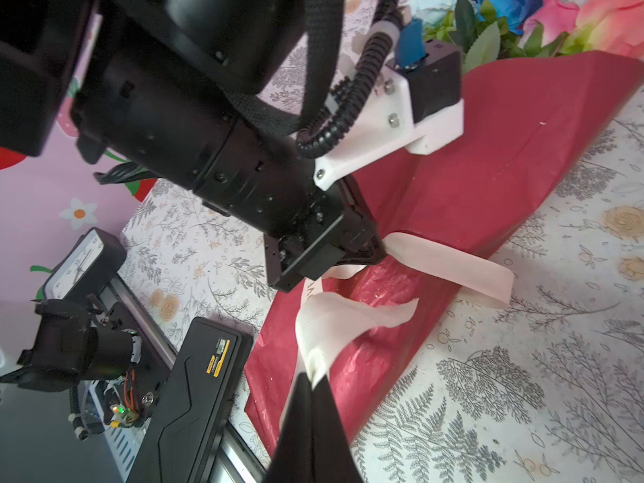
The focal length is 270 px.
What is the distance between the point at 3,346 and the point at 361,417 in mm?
345

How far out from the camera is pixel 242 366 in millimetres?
320

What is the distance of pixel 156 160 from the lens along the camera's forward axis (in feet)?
0.392

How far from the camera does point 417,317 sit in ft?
0.760

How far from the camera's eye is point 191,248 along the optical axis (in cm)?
44.5

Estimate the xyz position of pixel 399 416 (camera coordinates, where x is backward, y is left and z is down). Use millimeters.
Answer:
(-251, -69, 147)

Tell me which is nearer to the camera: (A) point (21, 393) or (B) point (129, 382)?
(B) point (129, 382)

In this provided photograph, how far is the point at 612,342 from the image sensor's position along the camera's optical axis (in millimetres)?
216

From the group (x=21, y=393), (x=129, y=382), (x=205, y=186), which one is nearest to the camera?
(x=205, y=186)

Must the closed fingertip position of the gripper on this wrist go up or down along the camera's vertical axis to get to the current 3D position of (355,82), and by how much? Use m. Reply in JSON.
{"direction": "up", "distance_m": 0.113}

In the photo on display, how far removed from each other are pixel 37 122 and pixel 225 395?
293 mm

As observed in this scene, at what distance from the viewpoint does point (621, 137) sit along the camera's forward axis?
0.263m

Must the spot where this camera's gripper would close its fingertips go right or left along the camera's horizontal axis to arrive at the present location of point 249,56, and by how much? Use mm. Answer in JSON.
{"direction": "left", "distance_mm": 22}

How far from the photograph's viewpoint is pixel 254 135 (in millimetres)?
132

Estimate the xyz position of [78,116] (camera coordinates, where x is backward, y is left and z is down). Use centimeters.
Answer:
(-10.7, 10.0, -4.8)

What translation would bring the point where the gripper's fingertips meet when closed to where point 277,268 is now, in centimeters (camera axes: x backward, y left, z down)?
(-6.4, 2.2, -3.3)

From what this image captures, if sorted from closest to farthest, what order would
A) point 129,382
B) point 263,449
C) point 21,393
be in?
point 263,449 → point 129,382 → point 21,393

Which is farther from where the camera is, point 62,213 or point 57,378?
point 62,213

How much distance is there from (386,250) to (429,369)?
11.6 cm

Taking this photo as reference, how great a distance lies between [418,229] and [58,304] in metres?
0.418

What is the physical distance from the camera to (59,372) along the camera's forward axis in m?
0.299

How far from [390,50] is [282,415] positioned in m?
0.277

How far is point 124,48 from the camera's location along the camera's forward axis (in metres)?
0.097

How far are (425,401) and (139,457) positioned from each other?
0.318 metres

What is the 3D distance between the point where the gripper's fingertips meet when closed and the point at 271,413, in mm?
199

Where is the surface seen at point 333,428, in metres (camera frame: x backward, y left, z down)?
(-0.069, -0.003, 0.044)

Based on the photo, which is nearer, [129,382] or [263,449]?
[263,449]
